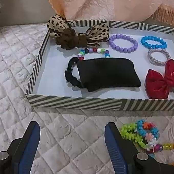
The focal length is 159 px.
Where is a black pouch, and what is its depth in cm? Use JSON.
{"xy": [108, 73], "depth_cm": 25.2}
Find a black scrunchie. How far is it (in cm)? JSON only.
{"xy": [69, 72], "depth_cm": 28.9}
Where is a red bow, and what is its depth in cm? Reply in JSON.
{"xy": [171, 81], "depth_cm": 24.7}
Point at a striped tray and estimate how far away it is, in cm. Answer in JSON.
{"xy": [115, 103], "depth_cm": 22.8}
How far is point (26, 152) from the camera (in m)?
0.09
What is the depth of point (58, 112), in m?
0.26
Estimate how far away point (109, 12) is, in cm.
39.0
